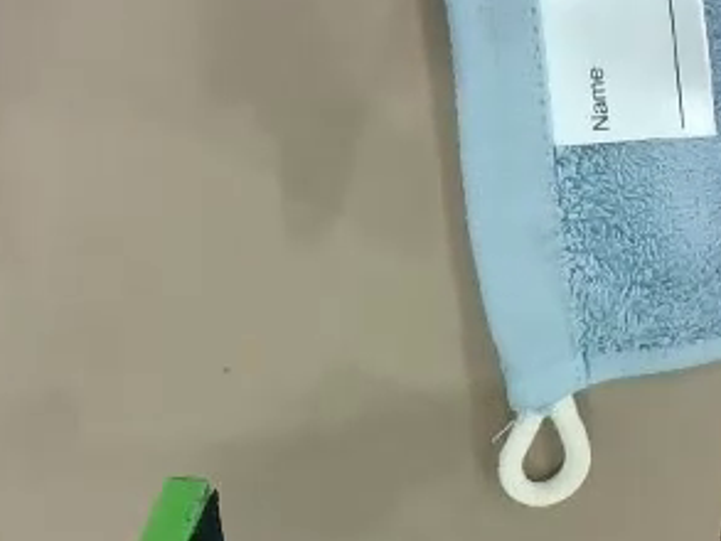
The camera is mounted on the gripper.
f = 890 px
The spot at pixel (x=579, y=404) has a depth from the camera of 197 mm.
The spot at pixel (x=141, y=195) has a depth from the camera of 182 mm.
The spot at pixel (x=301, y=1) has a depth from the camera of 166 mm.
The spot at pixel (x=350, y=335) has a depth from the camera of 192 mm.
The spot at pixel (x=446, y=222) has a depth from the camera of 182 mm.
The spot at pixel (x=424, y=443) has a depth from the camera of 202 mm.
